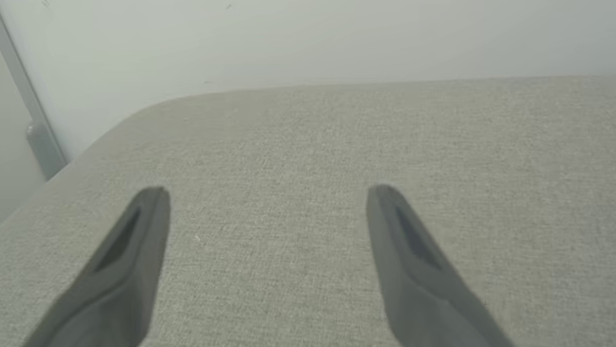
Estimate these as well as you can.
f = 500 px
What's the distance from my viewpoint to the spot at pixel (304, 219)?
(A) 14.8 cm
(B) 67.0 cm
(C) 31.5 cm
(C)
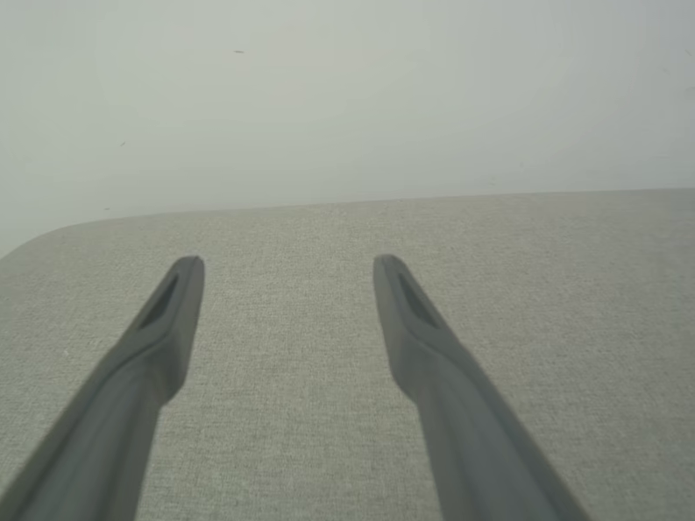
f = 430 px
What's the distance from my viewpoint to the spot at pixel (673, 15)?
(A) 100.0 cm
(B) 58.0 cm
(B)
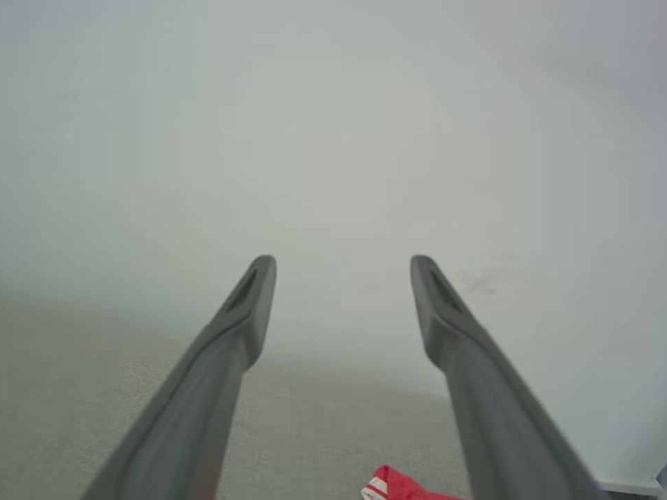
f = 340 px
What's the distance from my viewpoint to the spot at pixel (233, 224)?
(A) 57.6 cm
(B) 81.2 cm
(A)
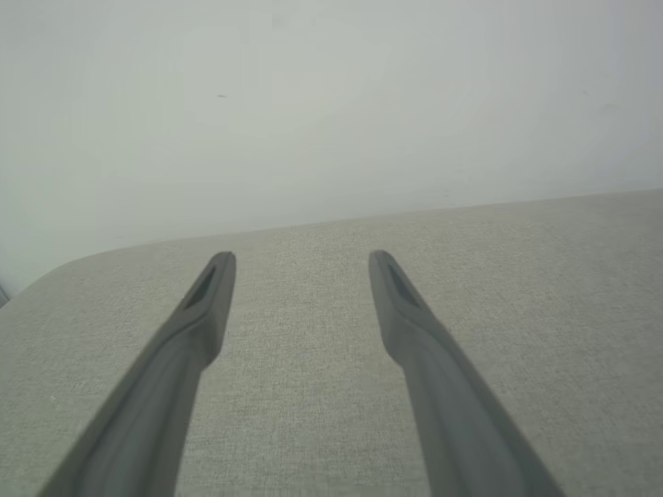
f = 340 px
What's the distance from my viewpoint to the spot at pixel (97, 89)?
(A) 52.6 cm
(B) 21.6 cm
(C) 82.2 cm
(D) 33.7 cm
(A)
